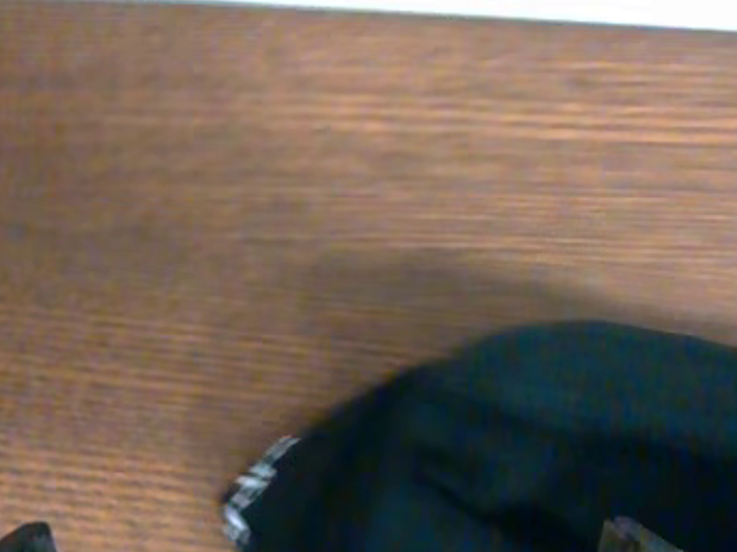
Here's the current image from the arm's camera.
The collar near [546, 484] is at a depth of 145 millimetres.
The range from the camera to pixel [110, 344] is 151 millimetres.
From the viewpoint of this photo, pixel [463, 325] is 155 millimetres away.
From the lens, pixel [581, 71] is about 169 millimetres away.
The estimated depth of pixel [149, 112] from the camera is 163 millimetres.
